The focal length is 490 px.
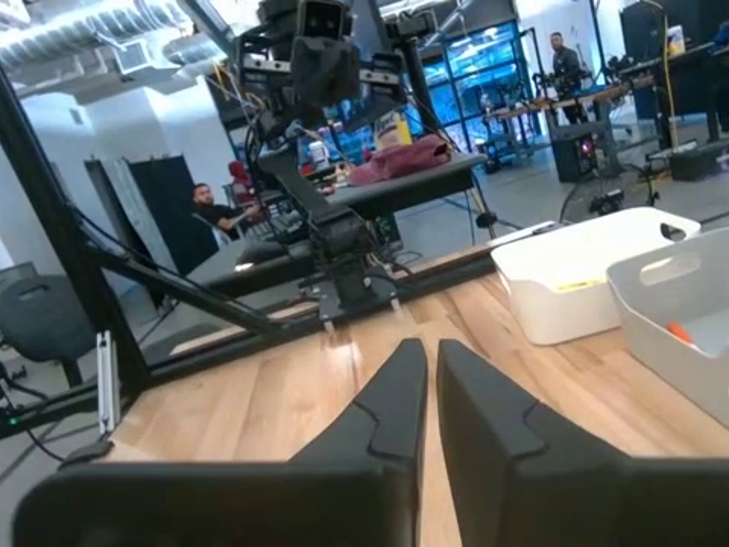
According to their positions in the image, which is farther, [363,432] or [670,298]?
[670,298]

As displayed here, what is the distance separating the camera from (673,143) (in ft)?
14.113

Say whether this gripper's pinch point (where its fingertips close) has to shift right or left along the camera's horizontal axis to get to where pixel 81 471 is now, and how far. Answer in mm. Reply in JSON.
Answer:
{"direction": "left", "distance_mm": 35}

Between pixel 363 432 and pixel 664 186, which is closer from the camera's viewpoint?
pixel 363 432

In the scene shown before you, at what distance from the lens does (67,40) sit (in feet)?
14.102

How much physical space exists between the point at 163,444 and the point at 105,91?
552.8 centimetres

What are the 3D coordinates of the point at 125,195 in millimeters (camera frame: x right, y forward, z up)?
(-2559, 5382, 838)

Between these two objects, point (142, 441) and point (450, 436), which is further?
point (142, 441)

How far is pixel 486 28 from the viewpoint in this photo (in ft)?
15.884

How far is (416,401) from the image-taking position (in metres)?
0.074

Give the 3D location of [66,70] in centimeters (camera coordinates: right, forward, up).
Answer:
(-288.0, 486.5, 196.1)

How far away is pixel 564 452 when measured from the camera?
0.195 ft

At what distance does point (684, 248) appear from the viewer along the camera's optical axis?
44.4 centimetres

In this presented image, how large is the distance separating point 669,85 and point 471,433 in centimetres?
514.7

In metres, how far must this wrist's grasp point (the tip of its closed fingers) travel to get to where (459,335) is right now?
0.503

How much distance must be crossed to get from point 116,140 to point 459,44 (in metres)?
3.662

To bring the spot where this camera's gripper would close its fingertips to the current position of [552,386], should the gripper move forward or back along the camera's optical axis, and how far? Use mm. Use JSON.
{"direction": "forward", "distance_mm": 329}

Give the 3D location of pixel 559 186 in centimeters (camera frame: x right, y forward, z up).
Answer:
(192.5, 477.4, 85.9)

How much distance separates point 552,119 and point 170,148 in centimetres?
395.4

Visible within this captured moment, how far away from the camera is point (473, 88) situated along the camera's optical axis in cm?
500.8

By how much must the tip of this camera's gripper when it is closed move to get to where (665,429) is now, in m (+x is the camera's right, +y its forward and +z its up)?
(0.202, 0.234, -0.093)

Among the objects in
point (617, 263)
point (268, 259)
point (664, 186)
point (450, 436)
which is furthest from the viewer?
point (664, 186)

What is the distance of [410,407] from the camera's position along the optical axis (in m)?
0.072

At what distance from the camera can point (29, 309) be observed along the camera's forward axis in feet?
5.187

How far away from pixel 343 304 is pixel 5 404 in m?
0.551

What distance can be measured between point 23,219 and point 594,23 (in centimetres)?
566.6

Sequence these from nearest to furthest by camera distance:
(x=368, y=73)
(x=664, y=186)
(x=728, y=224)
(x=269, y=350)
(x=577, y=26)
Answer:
(x=368, y=73) < (x=269, y=350) < (x=728, y=224) < (x=664, y=186) < (x=577, y=26)
